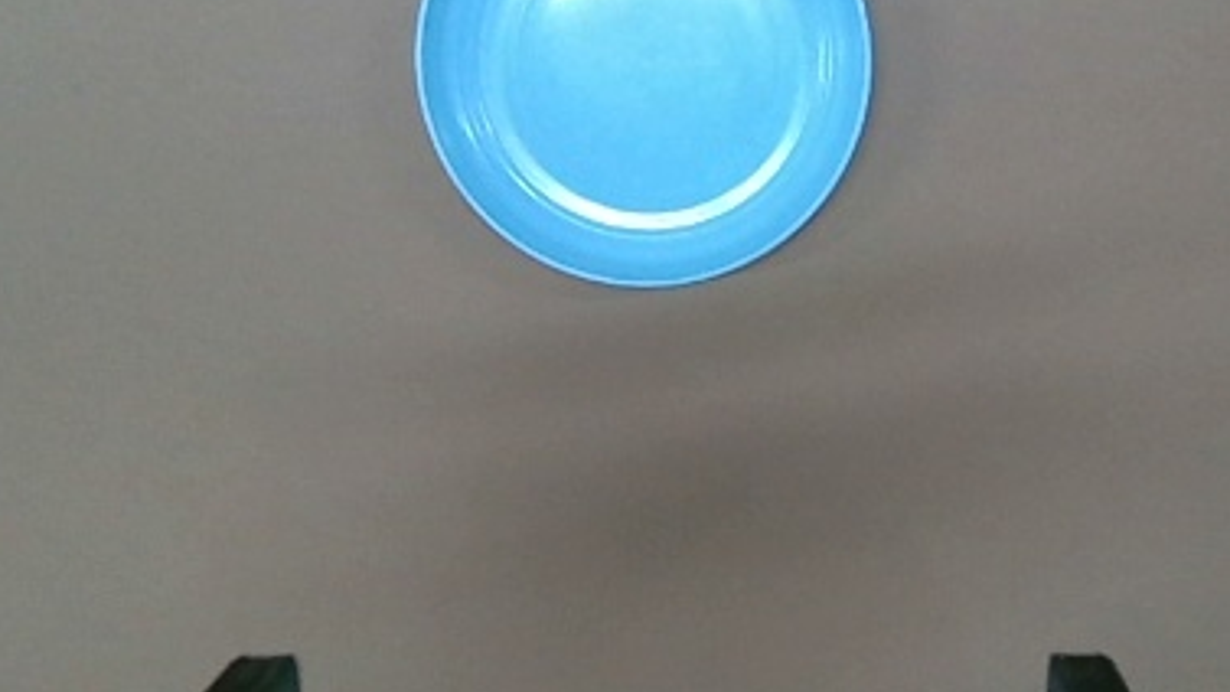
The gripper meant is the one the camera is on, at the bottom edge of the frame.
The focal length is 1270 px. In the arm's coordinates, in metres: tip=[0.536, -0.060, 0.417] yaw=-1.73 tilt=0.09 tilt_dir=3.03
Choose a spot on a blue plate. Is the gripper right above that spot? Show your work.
Blue plate: pixel (641, 50)
Going straight down, the gripper lands at: (730, 179)
Offset right in the picture ≈ -0.039 m
Offset up in the picture ≈ 0.059 m
Picture right, in the arm's axes = (cos(yaw), sin(yaw)) = (cos(-1.73), sin(-1.73)) = (-0.159, -0.987)
Picture up, in the arm's axes = (-sin(yaw), cos(yaw)) = (0.987, -0.159)
Move = offset right × picture right + offset up × picture up = -0.039 × (-0.159, -0.987) + 0.059 × (0.987, -0.159) = (0.064, 0.029) m
Target = tip + move = (0.536, -0.060) + (0.064, 0.029) = (0.600, -0.031) m
Length of the move = √(0.064² + 0.029²) = 0.070 m
Lined up (within 0.02 m)? 0.070 ≥ 0.02, so no
